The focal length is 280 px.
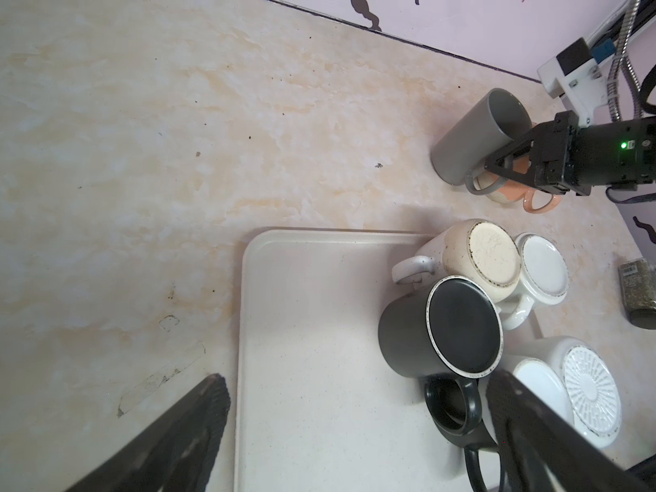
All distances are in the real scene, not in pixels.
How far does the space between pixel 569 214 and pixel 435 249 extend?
0.39 metres

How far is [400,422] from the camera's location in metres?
0.28

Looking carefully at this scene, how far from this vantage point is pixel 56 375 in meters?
0.24

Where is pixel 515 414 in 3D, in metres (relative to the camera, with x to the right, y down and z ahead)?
(0.059, 0.049, 0.082)

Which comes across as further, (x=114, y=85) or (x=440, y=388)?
(x=114, y=85)

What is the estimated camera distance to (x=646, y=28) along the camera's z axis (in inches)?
20.24

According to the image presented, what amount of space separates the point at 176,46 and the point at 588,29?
87.9 centimetres

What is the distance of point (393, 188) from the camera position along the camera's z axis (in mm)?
385

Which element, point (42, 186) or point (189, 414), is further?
point (42, 186)

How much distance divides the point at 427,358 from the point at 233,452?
0.577ft

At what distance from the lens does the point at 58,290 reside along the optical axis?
10.04 inches

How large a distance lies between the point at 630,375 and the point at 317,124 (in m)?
0.59

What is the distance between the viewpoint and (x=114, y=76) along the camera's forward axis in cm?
33.5

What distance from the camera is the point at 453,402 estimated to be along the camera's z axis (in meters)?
0.26

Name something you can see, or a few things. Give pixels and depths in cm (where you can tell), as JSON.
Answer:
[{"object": "grey mug", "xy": [469, 136], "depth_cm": 34.7}, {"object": "orange mug", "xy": [518, 190]}]

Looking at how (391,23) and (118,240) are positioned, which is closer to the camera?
(118,240)

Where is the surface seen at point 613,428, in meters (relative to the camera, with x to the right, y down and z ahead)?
(0.267, 0.160, 0.236)

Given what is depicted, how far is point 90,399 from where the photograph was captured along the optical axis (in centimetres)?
23.6
